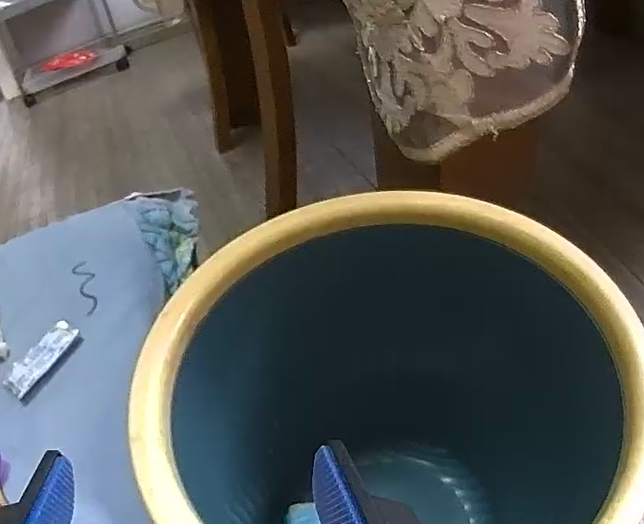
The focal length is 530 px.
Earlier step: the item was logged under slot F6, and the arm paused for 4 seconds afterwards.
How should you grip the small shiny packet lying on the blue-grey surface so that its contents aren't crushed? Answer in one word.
Gently
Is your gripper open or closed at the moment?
It's open
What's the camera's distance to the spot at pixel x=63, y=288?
Looks like 340 millimetres.
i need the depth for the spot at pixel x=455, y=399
Looks like 395 millimetres.
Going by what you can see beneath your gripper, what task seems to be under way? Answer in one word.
Tidying
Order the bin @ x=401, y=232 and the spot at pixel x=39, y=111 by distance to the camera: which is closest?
The bin @ x=401, y=232 is closer.
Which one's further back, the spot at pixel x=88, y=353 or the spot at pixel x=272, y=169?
That would be the spot at pixel x=272, y=169.
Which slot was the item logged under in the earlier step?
The item was logged under slot F6.
